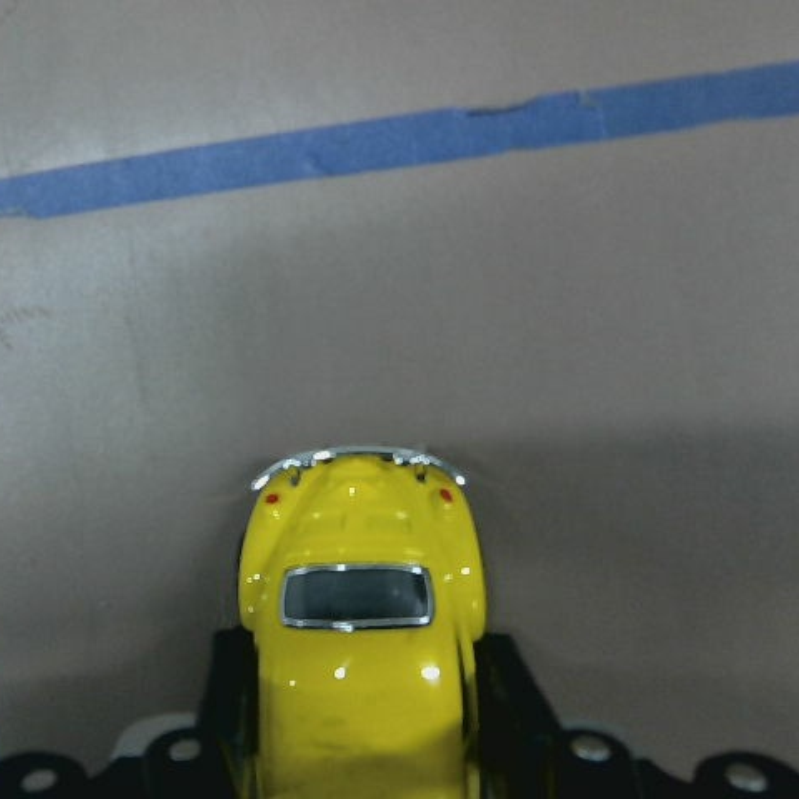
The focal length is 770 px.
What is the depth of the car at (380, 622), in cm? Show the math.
Physical size ~ 4.6 cm
Edge pixels: (240, 621), (484, 623)
Apparent size = sqrt((484 - 240)**2 + (623 - 621)**2) = 244 px
Depth = focal length * physical size / apparent size = 770 * 4.6 / 244 = 14.5 cm
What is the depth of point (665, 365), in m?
0.15
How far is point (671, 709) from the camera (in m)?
0.15
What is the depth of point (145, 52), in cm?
16.1
